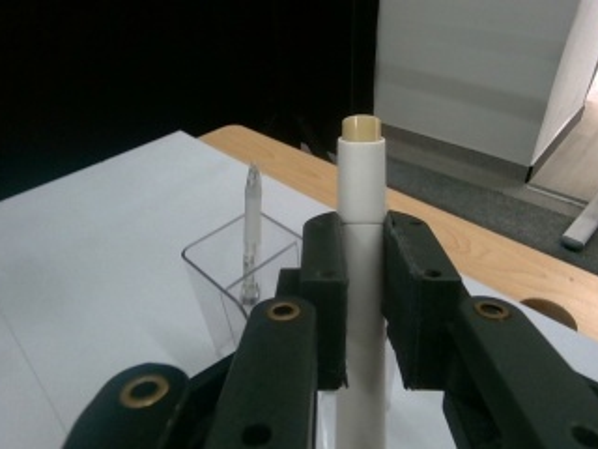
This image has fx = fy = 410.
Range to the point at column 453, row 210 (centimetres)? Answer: Estimated at 147.9 cm.
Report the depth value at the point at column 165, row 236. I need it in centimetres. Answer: 43.0 cm from the camera.
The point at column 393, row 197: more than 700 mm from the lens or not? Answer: No
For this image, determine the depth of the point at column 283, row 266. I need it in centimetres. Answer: It's about 25.8 cm away.
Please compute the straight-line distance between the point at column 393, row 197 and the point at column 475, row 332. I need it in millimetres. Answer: I get 438 mm.
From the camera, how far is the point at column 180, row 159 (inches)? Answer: Roughly 22.0 in.
